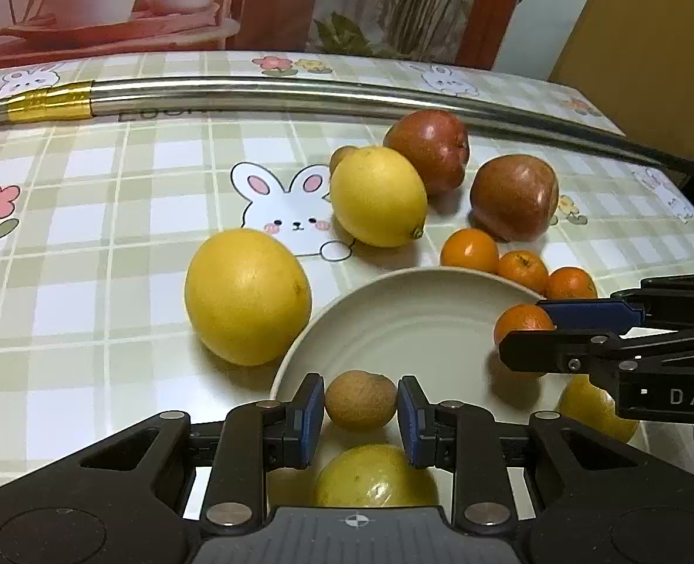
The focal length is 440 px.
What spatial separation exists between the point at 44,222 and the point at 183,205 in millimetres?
90

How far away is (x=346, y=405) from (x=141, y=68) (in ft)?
1.24

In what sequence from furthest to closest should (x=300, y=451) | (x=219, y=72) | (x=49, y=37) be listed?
1. (x=49, y=37)
2. (x=219, y=72)
3. (x=300, y=451)

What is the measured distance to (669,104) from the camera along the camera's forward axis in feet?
1.74

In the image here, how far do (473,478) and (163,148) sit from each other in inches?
11.30

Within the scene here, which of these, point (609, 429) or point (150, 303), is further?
point (150, 303)

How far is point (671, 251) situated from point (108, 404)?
0.48 metres

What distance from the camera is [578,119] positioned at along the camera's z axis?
51.3 centimetres

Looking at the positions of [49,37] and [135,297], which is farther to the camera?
[49,37]

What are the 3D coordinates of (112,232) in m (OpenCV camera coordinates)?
(-0.134, -0.028, 0.222)

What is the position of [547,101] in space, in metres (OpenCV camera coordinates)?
(0.278, -0.253, 0.527)

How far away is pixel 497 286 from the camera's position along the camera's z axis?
225 mm

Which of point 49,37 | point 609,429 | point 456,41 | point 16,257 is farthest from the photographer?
point 456,41

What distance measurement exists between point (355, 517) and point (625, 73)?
76.9 centimetres

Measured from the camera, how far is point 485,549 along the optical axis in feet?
0.17

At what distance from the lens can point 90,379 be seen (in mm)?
168

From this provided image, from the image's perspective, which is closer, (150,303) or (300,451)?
(300,451)

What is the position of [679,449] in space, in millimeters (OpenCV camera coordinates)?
(218, 112, 211)

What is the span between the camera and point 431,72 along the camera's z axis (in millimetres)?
478

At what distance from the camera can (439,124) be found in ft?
0.89

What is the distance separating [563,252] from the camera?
1.006 ft

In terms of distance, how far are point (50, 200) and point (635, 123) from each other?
79.1 cm

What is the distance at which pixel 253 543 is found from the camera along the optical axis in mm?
54
